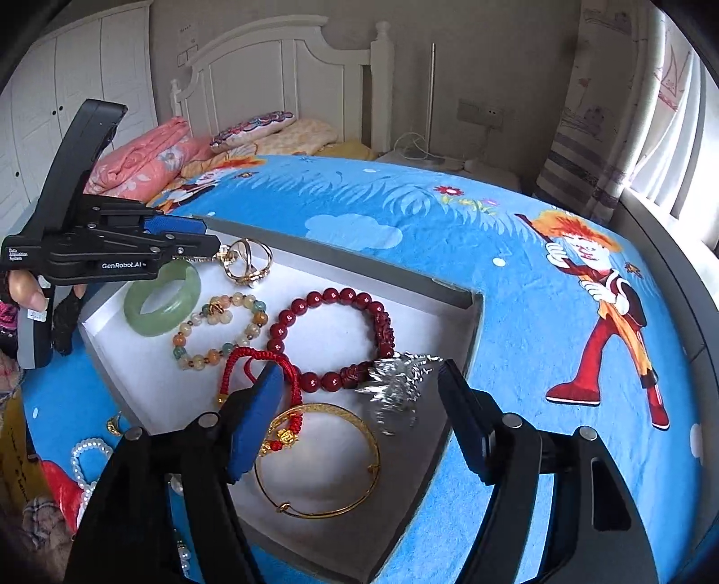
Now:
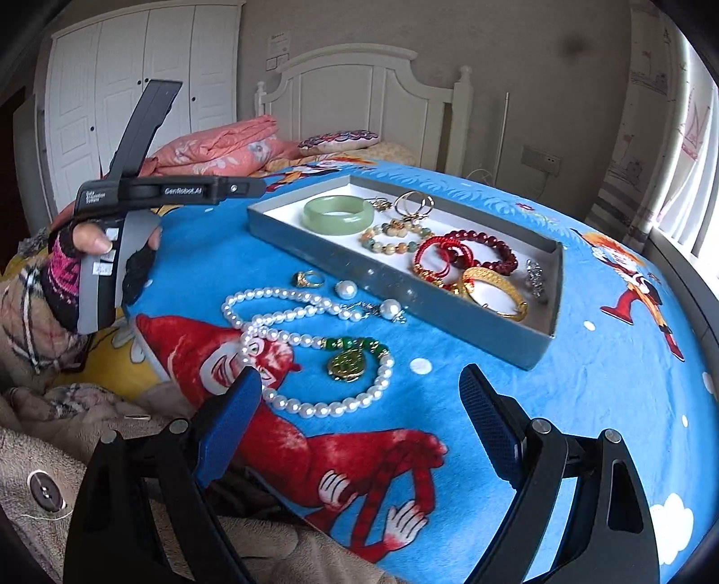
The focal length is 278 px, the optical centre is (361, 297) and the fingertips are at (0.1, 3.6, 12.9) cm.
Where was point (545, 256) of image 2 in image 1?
[456, 312]
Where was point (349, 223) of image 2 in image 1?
[166, 315]
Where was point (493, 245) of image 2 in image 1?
[365, 308]
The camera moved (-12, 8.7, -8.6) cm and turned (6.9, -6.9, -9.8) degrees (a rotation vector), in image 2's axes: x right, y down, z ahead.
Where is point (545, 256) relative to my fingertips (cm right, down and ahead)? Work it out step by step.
In image 1: (456, 312)
Lens distortion: too large to triangulate
Depth by eye ≈ 24.9 cm
Right of the camera ≈ 19.8 cm
Down from the camera ≈ -4.4 cm
Offset = (right, down, depth) - fingertips = (19.8, -4.4, 24.9) - (0.1, 3.6, 12.9) = (19.7, -8.0, 12.0) cm
If I closed now, would that point be between the fingertips? no
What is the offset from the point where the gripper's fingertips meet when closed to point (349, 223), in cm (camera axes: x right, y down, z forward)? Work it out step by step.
In image 1: (166, 315)
Lens distortion: too large to triangulate
Depth by eye ≈ 26.6 cm
Right of the camera = (x - centre x) · depth / focal length = (349 - 361) · 26.6 / 278 = -1.1 cm
Down from the camera = (y - centre y) · depth / focal length = (223 - 297) · 26.6 / 278 = -7.1 cm
Offset = (right, down, depth) - fingertips = (-1.1, -7.1, 26.6) - (0.1, 3.6, 12.9) = (-1.2, -10.7, 13.7) cm
If I closed now, would that point be between the fingertips? no
